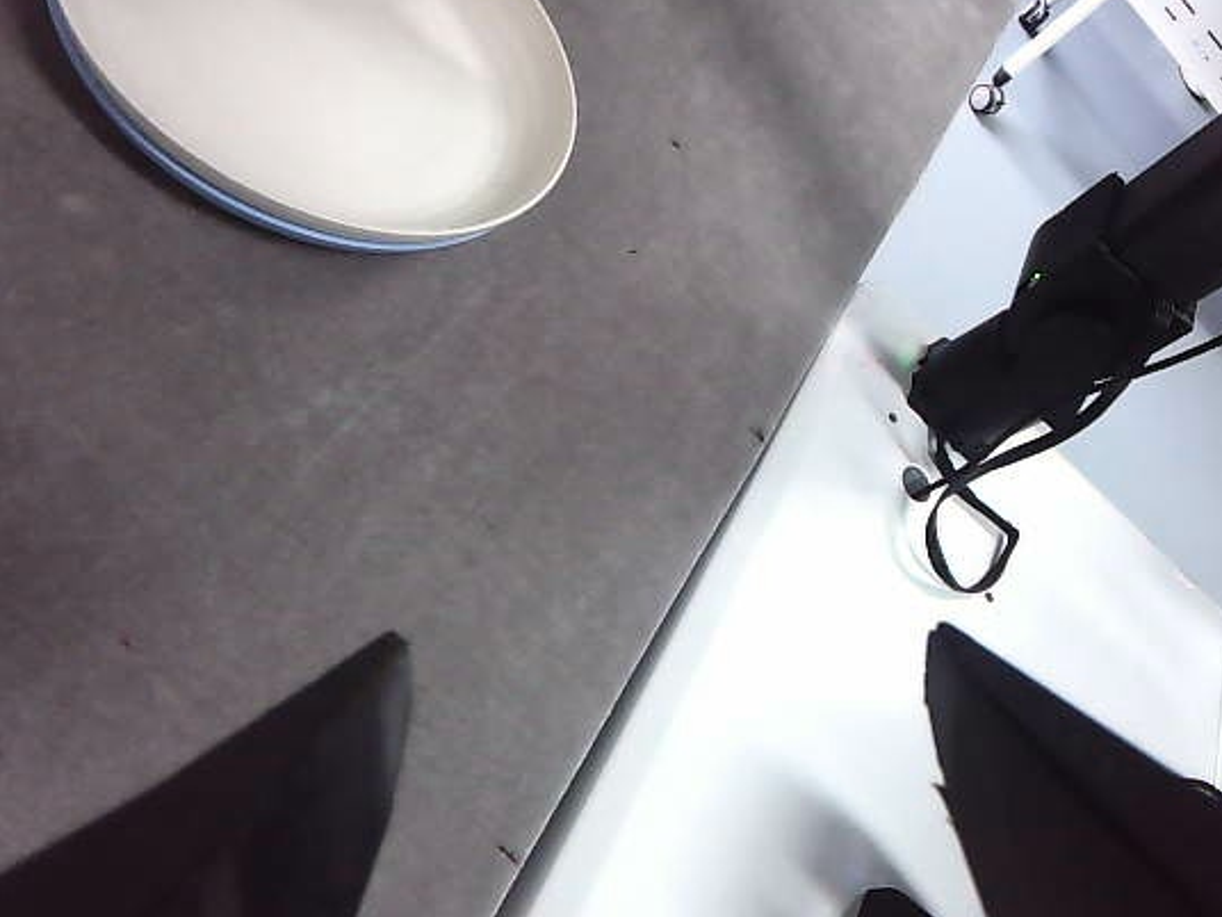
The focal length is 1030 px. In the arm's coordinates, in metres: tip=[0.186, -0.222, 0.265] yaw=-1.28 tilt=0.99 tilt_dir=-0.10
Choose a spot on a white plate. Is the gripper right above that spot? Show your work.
White plate: at (256, 14)
Where the gripper would land: (260, 878)
Offset right in the picture ≈ -0.064 m
Offset up in the picture ≈ 0.312 m
Picture right, in the arm's axes = (cos(yaw), sin(yaw)) = (cos(-1.28), sin(-1.28)) = (0.287, -0.958)
Picture up, in the arm's axes = (-sin(yaw), cos(yaw)) = (0.958, 0.287)
Move = offset right × picture right + offset up × picture up = -0.064 × (0.287, -0.958) + 0.312 × (0.958, 0.287) = (0.281, 0.151) m
New position = tip + move = (0.186, -0.222) + (0.281, 0.151) = (0.467, -0.071) m
Distance to move = √(0.281² + 0.151²) = 0.319 m
Lined up (within 0.02 m)? 0.319 ≥ 0.02, so no
